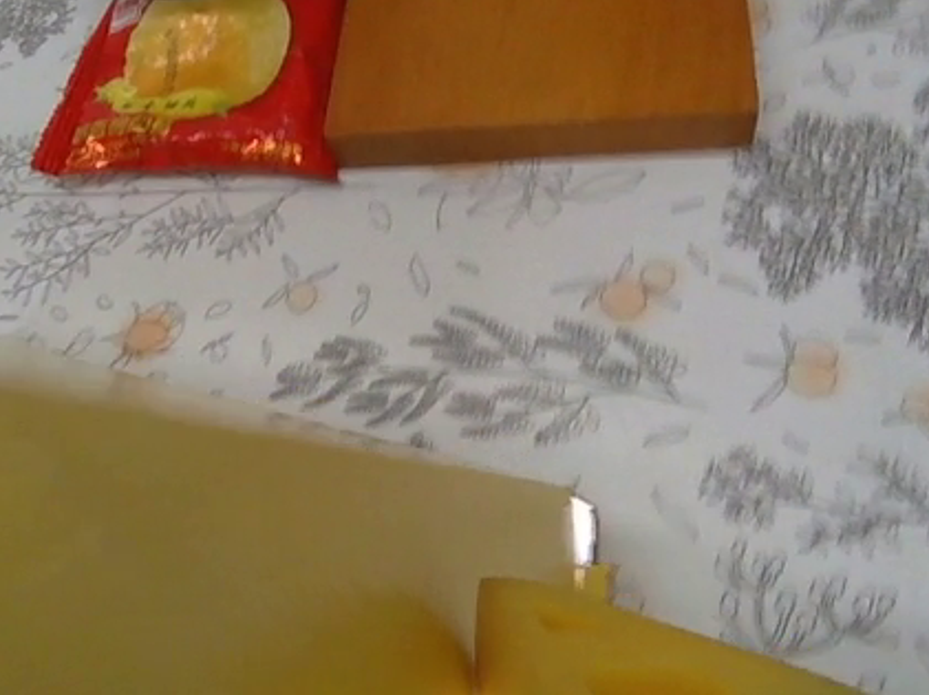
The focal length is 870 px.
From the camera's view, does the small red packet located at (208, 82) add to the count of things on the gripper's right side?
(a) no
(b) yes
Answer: a
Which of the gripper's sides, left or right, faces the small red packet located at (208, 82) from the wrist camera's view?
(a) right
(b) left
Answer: b
